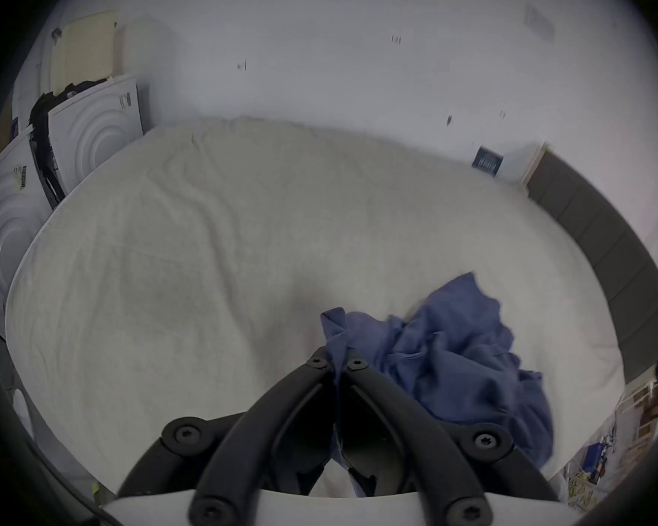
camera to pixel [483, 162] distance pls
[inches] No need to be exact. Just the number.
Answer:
33
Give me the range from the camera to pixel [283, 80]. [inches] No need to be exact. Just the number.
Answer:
27
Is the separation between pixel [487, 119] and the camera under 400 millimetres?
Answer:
No
